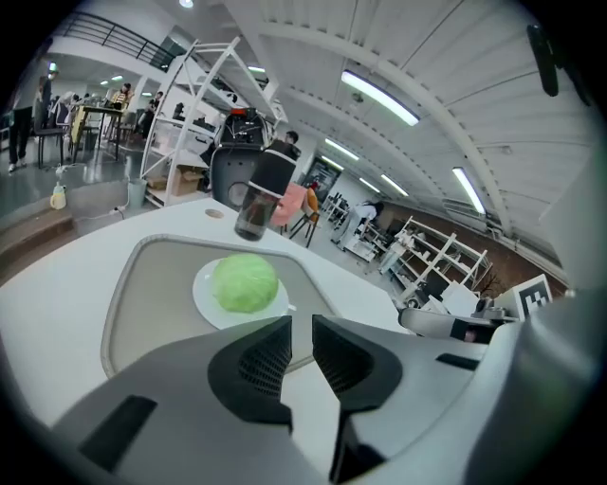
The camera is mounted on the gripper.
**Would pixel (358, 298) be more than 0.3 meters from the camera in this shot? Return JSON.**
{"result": true}

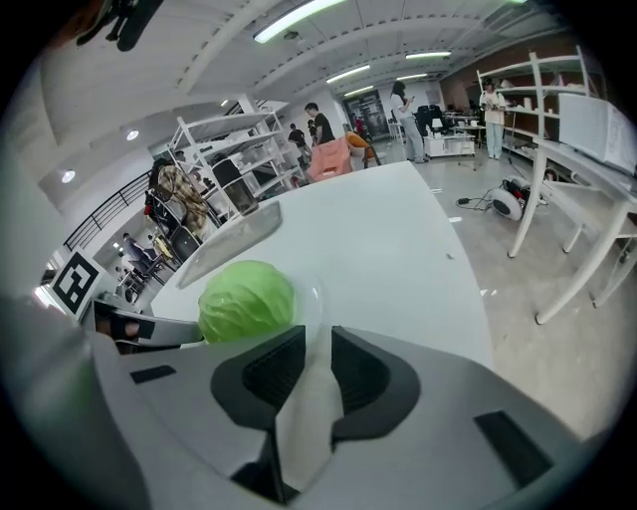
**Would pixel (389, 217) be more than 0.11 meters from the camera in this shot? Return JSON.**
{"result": true}

